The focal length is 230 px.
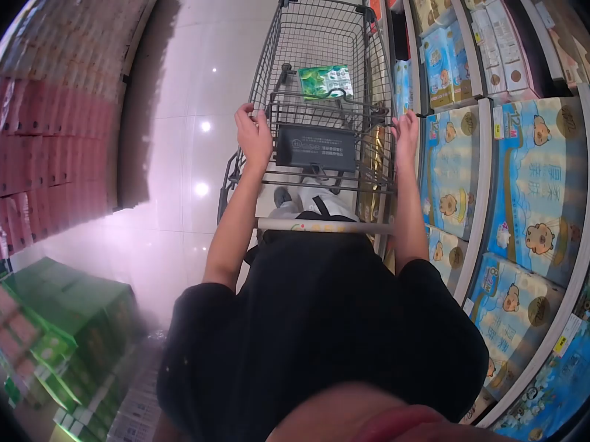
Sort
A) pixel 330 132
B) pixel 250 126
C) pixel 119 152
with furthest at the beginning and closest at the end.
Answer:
pixel 119 152 > pixel 330 132 > pixel 250 126

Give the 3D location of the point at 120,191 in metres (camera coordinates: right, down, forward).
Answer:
(-1.257, -0.206, 1.269)

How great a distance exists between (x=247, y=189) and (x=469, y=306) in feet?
2.23

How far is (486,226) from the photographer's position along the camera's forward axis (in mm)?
452

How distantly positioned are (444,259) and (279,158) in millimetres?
658

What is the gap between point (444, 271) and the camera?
25.87 inches

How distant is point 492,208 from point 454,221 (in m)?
0.17

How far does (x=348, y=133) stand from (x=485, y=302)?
69.2cm

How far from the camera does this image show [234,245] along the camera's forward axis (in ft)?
1.41

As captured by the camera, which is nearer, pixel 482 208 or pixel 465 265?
pixel 482 208

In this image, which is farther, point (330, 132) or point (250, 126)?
point (330, 132)

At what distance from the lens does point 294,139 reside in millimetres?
687

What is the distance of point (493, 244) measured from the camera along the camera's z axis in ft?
1.47

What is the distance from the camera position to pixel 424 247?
1.372ft

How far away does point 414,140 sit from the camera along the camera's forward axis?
45.0 centimetres

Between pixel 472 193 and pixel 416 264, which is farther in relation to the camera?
pixel 472 193

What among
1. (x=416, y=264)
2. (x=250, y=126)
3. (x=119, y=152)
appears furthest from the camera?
(x=119, y=152)

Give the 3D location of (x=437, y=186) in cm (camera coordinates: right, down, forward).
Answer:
(51.1, -12.2, 69.4)

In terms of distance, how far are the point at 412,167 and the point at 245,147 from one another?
0.37 meters

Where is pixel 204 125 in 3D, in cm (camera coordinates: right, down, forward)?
(-156.8, -165.1, 345.8)

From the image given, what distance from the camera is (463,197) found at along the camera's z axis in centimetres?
56.4

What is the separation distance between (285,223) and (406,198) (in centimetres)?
28.0

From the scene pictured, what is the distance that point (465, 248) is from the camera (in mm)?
565
